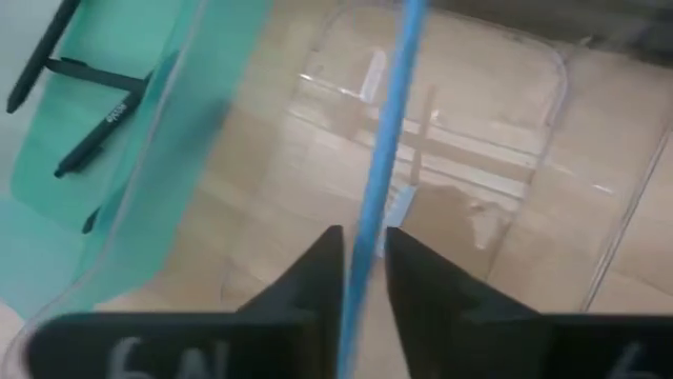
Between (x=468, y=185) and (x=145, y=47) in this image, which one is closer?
(x=468, y=185)

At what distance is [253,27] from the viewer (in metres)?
0.22

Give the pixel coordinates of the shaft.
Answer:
(358, 262)

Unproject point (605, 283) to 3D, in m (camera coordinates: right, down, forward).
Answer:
(0.131, 0.045, 0.163)

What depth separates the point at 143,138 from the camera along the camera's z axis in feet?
0.80

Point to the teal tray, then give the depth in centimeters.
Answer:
(116, 158), 25.2 centimeters

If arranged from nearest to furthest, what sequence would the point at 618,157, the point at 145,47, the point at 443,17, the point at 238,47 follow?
the point at 618,157
the point at 443,17
the point at 238,47
the point at 145,47

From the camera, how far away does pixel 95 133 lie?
0.25 meters

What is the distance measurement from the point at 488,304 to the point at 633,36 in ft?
0.59

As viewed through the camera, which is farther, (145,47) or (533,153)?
(145,47)

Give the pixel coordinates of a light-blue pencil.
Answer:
(389, 125)

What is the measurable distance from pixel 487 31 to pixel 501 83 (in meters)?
0.03

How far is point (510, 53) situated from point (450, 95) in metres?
0.04

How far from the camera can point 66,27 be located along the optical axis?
0.891 ft

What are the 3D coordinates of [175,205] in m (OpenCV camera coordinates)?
(-0.111, 0.011, 0.235)

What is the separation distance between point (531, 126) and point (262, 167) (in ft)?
0.51

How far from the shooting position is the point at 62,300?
256 millimetres

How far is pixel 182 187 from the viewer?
234mm

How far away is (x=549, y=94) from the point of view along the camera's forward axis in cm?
17.5

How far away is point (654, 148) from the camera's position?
6.35 inches
